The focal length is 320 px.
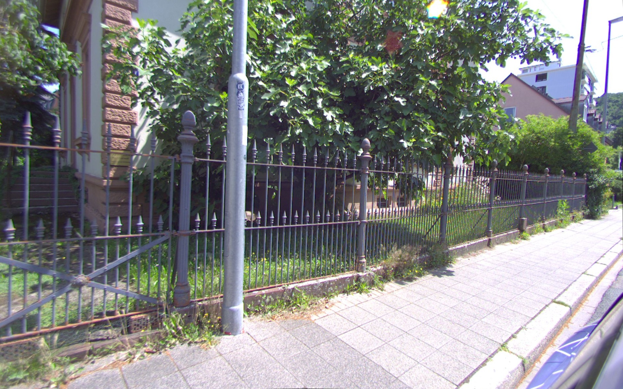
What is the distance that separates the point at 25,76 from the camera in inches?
166

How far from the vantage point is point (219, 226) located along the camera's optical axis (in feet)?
21.6

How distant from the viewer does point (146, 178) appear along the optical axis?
215 inches

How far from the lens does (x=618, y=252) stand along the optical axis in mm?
6815

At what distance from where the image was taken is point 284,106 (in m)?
3.86

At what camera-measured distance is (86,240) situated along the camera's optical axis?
201 inches

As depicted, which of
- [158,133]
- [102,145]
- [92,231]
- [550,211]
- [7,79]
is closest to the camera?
[102,145]

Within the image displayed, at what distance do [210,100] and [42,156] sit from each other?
46.7ft

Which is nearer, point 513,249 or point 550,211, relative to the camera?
point 513,249

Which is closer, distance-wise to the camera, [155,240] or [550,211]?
[155,240]

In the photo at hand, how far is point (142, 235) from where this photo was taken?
5.34m

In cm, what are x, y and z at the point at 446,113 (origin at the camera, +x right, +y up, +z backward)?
(216, 115, -498)

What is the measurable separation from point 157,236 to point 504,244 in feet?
21.6

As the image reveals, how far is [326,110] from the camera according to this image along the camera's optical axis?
416 centimetres

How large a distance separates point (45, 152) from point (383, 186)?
14.5m

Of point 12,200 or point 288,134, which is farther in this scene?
point 12,200

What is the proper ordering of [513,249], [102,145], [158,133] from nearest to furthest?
[102,145]
[158,133]
[513,249]

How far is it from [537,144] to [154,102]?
16.4 metres

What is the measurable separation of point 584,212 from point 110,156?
16.0 meters

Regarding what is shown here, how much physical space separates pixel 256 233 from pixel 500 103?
520 centimetres

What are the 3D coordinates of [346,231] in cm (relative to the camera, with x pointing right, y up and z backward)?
(71, -70, -582)

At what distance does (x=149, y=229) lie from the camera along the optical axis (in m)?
5.63

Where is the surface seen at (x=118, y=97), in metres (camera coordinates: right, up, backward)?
(-3.22, 1.54, -5.50)
